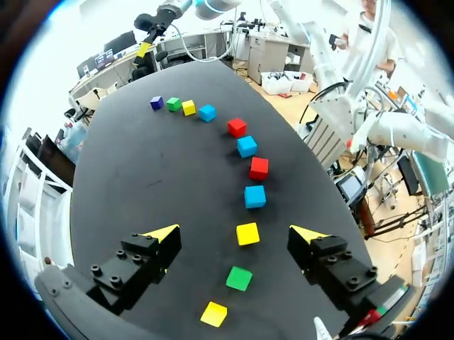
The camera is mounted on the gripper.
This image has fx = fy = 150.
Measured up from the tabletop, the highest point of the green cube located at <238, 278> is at 1.2 inches.
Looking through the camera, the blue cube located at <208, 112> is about 13.5 inches away.
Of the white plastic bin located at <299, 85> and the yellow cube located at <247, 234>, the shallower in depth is the yellow cube.
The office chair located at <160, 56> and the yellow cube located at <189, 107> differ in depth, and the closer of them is the yellow cube.
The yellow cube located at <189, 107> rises 1.2 inches from the tabletop.
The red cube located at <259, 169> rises 1.2 inches from the tabletop.
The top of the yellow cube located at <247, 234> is 1.2 inches above the tabletop.
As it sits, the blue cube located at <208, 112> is 1.2 inches tall.
